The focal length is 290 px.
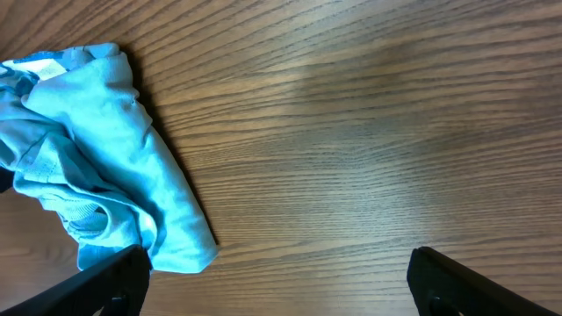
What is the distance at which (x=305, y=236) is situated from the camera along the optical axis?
0.891 feet

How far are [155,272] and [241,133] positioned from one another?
245mm

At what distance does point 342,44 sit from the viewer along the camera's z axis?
192 millimetres

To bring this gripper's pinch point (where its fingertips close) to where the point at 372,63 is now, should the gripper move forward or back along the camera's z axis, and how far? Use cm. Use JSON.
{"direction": "forward", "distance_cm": 9.8}

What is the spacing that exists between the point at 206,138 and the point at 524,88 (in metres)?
0.232

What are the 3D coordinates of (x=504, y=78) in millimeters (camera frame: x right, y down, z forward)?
(140, -49, 175)

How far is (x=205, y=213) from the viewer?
0.294m

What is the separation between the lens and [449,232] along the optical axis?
22.9 centimetres

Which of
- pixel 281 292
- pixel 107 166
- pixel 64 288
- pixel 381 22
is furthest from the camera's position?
pixel 281 292

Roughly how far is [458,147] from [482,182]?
0.110 ft

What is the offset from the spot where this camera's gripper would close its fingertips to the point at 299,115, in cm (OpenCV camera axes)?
(1.7, -6.7, 12.7)

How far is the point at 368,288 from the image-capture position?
277mm

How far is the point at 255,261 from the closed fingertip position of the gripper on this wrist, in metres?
0.225

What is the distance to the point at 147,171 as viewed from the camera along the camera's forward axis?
246 millimetres

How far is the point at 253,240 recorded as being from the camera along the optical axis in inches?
11.53

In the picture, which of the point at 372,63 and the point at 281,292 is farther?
the point at 281,292

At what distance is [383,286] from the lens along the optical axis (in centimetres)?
27.2

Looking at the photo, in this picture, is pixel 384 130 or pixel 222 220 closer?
pixel 384 130

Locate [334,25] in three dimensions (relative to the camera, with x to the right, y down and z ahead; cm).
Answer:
(3.7, -8.7, 18.9)

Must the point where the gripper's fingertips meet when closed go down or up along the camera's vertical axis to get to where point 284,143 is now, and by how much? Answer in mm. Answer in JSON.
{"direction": "up", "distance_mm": 46}

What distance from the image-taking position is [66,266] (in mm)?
423

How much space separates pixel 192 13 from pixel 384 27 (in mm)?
137

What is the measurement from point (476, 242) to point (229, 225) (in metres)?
0.219

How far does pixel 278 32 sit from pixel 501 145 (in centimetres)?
17.1

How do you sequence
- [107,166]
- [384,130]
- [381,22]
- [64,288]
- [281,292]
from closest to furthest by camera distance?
[64,288]
[381,22]
[384,130]
[107,166]
[281,292]

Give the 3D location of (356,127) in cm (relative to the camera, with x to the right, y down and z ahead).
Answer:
(5.9, -2.2, 21.4)

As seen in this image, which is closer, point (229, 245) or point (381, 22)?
point (381, 22)
